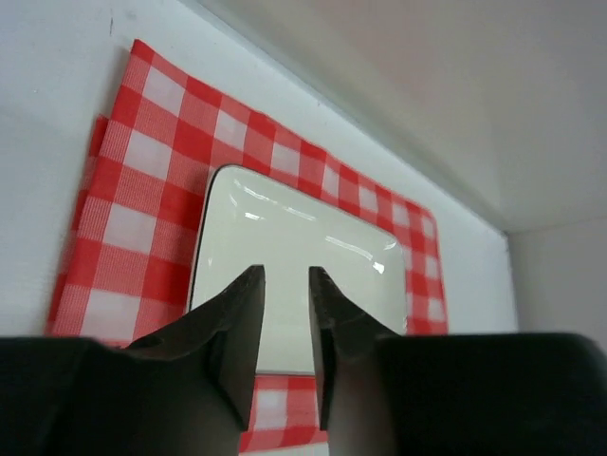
Q: Tell me how far the end effector's fingertips are from the cloth located at (175, 128).
A: 19.6 centimetres
Q: Tell me how far the end effector's fingertips are from the white plate located at (258, 222).
A: 16.6 centimetres
